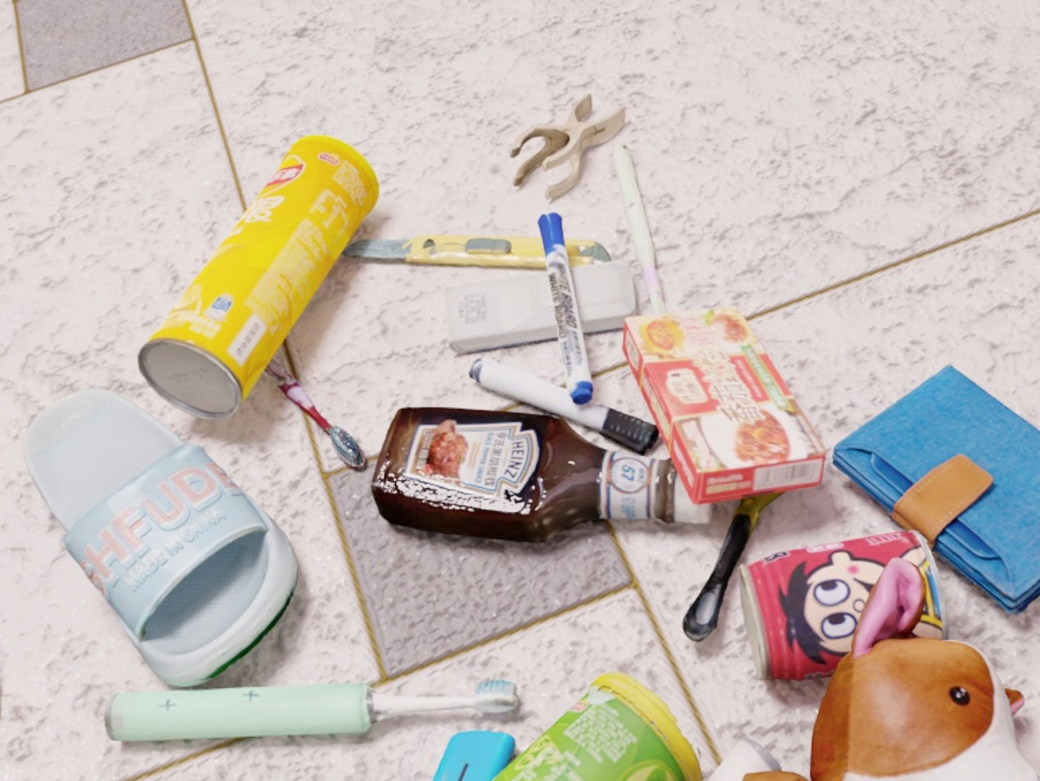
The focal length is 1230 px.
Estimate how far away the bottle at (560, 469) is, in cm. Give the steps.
Opposite edges: (370, 483), (710, 507)
True size parallel to the image plane: about 19.8 cm
Size in the image = sqrt((710 - 370)^2 + (507 - 483)^2) = 341 px
Depth = focal length * true size / size in the image = 1230 * 19.8 / 341 = 71.4 cm
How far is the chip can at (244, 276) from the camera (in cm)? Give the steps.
Opposite edges: (356, 150), (169, 402)
True size parallel to the image plane: about 20.7 cm
Size in the image = sqrt((356 - 169)^2 + (402 - 150)^2) = 314 px
Depth = focal length * true size / size in the image = 1230 * 20.7 / 314 = 81.1 cm
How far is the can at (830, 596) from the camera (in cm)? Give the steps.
Opposite edges: (745, 624), (940, 589)
True size parallel to the image plane: about 10.1 cm
Size in the image = sqrt((940 - 745)^2 + (624 - 589)^2) = 198 px
Depth = focal length * true size / size in the image = 1230 * 10.1 / 198 = 62.7 cm
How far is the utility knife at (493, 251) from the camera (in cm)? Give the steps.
Opposite edges: (344, 251), (609, 252)
True size parallel to the image plane: about 18.4 cm
Size in the image = sqrt((609 - 344)^2 + (252 - 251)^2) = 265 px
Depth = focal length * true size / size in the image = 1230 * 18.4 / 265 = 85.4 cm
